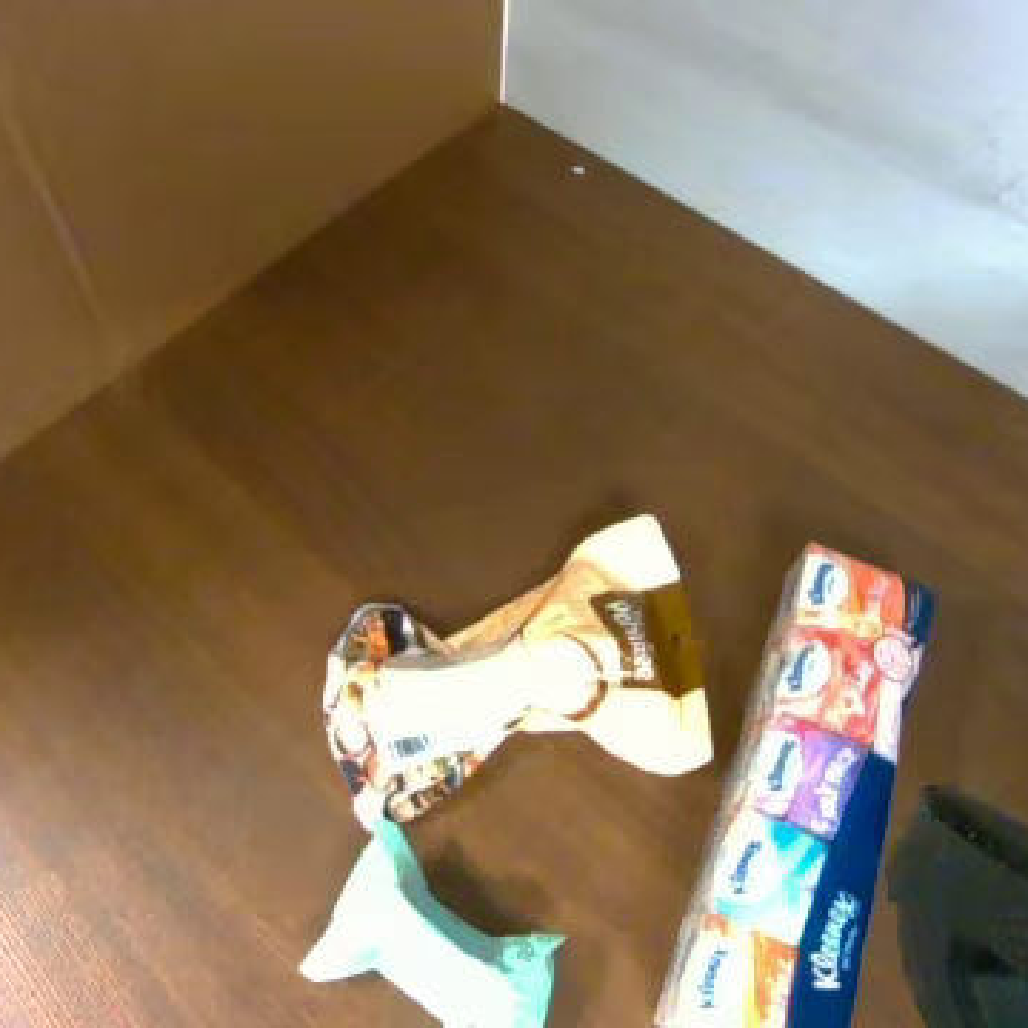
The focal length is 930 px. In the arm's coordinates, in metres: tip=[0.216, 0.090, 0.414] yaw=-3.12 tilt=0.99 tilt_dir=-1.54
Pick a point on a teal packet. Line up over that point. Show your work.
Teal packet: at (475, 975)
Spot straight below the gripper: (454, 1019)
Gap right in the picture ≈ 0.010 m
Gap up in the picture ≈ 0.017 m
Picture right, in the arm's axes = (cos(yaw), sin(yaw)) = (cos(-3.12), sin(-3.12)) = (-1.000, -0.022)
Picture up, in the arm's axes = (-sin(yaw), cos(yaw)) = (0.022, -1.000)
Move = gap right × picture right + gap up × picture up = 0.010 × (-1.000, -0.022) + 0.017 × (0.022, -1.000) = (-0.010, -0.017) m
Goal = tip + move = (0.216, 0.090) + (-0.010, -0.017) = (0.206, 0.073) m
Distance to move = √((-0.010)² + (-0.017)²) = 0.01972 m
Lined up already (within 0.02 m)? 0.01972 < 0.02, so yes
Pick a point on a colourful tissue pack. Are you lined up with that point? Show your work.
Colourful tissue pack: at (786, 886)
Spot straight below the gripper: (454, 1019)
Gap right in the picture ≈ 0.158 m
Gap up in the picture ≈ 0.054 m
Picture right, in the arm's axes = (cos(yaw), sin(yaw)) = (cos(-3.12), sin(-3.12)) = (-1.000, -0.022)
Picture up, in the arm's axes = (-sin(yaw), cos(yaw)) = (0.022, -1.000)
Move = gap right × picture right + gap up × picture up = 0.158 × (-1.000, -0.022) + 0.054 × (0.022, -1.000) = (-0.157, -0.057) m
Goal = tip + move = (0.216, 0.090) + (-0.157, -0.057) = (0.059, 0.033) m
Distance to move = √((-0.157)² + (-0.057)²) = 0.167 m
Lined up (within 0.02 m)? 0.167 ≥ 0.02, so no
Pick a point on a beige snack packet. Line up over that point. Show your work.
Beige snack packet: at (575, 661)
Spot straight below the gripper: (454, 1019)
Gap right in the picture ≈ 0.068 m
Gap up in the picture ≈ 0.176 m
Picture right, in the arm's axes = (cos(yaw), sin(yaw)) = (cos(-3.12), sin(-3.12)) = (-1.000, -0.022)
Picture up, in the arm's axes = (-sin(yaw), cos(yaw)) = (0.022, -1.000)
Move = gap right × picture right + gap up × picture up = 0.068 × (-1.000, -0.022) + 0.176 × (0.022, -1.000) = (-0.064, -0.177) m
Goal = tip + move = (0.216, 0.090) + (-0.064, -0.177) = (0.152, -0.087) m
Distance to move = √((-0.064)² + (-0.177)²) = 0.188 m
Lined up already (within 0.02 m)? 0.188 ≥ 0.02, so no
